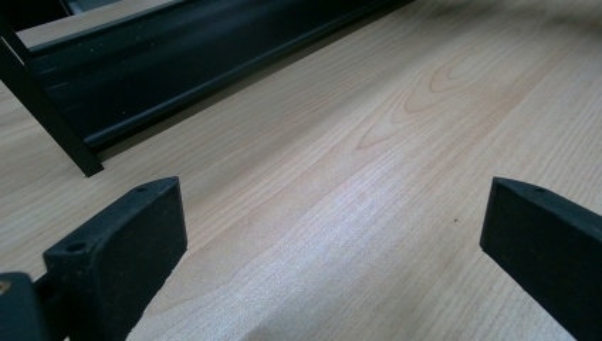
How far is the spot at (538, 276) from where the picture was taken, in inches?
The range from the camera to the spot at (538, 276) is 2.8 inches.
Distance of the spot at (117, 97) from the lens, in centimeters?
From the lens, the spot at (117, 97) is about 22.0 centimeters away.
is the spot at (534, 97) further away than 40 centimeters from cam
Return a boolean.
False
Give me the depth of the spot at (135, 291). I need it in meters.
The spot at (135, 291) appears at a camera distance of 0.067 meters.
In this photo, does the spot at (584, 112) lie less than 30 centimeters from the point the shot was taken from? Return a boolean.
True
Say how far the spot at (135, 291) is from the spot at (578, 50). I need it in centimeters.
The vector from the spot at (135, 291) to the spot at (578, 50) has a length of 30.9 centimeters.
